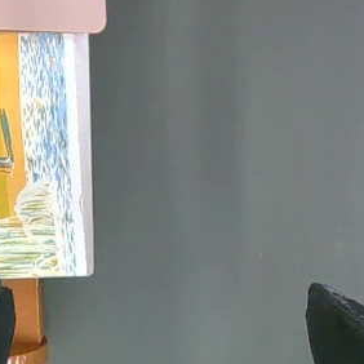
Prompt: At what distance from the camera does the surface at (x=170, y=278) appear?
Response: 29.4 cm

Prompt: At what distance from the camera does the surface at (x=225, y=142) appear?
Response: 29.4 cm

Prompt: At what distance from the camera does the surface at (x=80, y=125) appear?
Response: 24.1 cm

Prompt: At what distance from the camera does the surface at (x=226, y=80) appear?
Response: 29.3 cm

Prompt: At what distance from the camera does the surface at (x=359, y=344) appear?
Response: 10.8 cm

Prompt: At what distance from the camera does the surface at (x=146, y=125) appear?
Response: 29.1 cm

